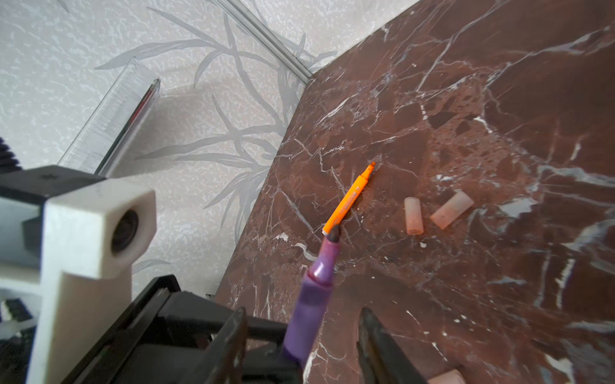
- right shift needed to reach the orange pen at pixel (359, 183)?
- Yes
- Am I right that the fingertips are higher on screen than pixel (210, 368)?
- Yes
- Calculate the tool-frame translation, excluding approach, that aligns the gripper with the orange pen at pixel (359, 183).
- Right 90 mm; down 40 mm
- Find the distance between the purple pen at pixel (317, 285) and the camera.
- 98 mm
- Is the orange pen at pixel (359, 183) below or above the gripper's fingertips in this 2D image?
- Above
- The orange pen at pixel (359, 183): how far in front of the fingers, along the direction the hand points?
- 222 mm
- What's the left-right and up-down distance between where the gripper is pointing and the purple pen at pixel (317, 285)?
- Right 9 mm; up 9 mm
